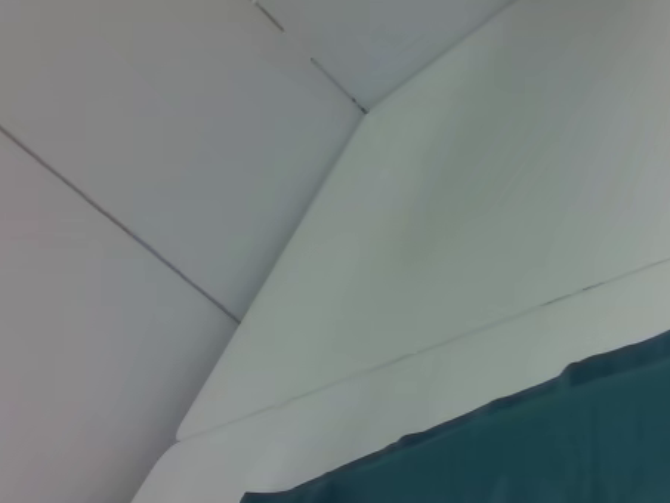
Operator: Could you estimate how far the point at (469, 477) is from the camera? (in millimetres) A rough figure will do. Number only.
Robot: 475
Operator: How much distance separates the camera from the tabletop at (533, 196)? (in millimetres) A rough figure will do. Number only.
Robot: 687
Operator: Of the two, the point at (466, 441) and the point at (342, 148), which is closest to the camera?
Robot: point at (466, 441)
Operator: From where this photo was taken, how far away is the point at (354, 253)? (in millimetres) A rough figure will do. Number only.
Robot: 935
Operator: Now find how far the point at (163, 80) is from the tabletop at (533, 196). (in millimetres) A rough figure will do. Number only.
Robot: 625
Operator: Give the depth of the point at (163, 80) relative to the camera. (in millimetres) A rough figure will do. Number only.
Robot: 1161
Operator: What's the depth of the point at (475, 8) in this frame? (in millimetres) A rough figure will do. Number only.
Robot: 1117
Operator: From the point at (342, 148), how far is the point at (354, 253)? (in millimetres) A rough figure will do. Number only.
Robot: 378
